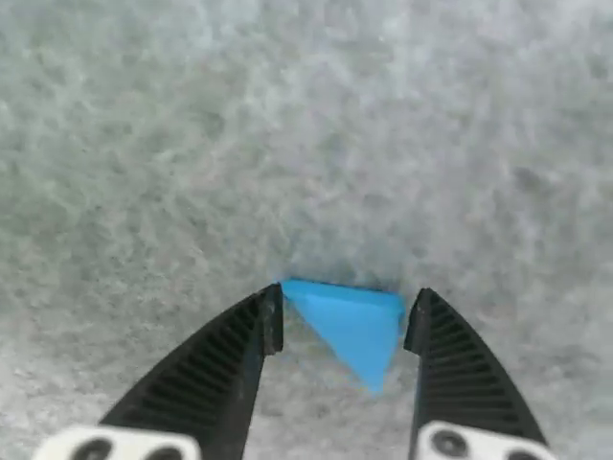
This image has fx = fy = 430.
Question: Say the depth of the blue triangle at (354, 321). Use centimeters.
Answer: 12.1 centimeters

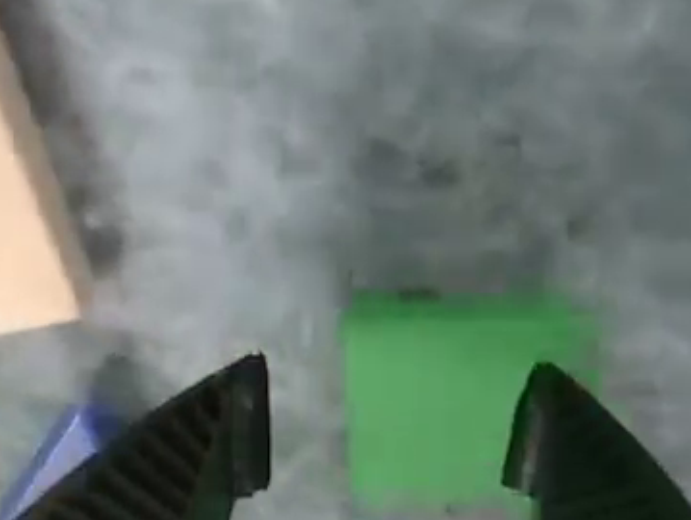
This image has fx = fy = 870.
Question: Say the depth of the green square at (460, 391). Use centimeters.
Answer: 13.0 centimeters

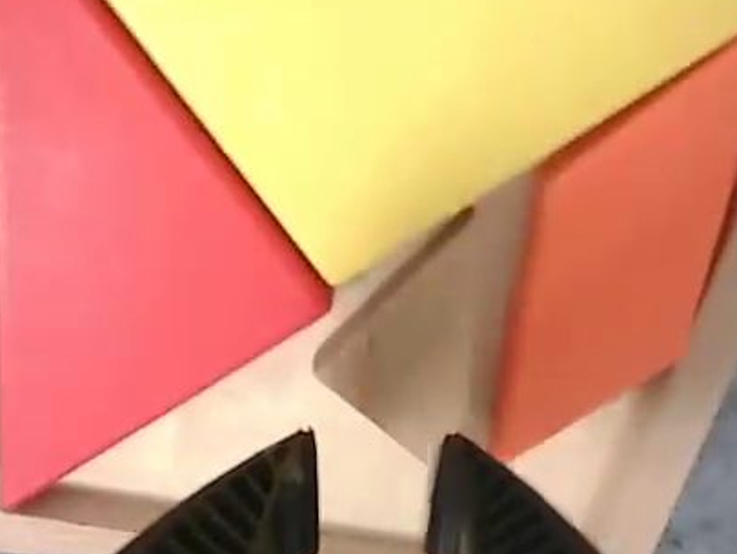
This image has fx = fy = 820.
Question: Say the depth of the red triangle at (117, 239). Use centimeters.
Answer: 12.1 centimeters

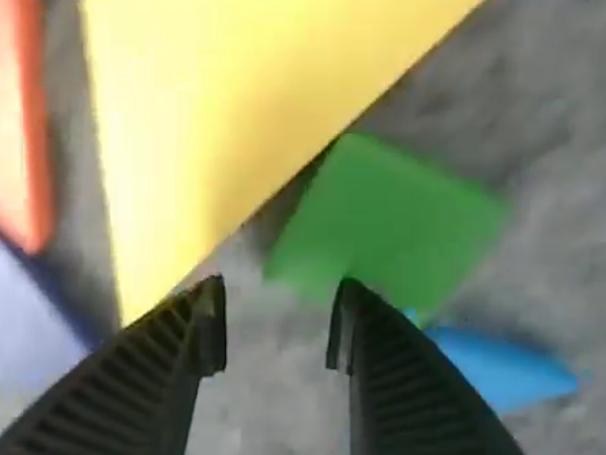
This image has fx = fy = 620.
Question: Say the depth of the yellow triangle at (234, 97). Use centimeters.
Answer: 10.1 centimeters

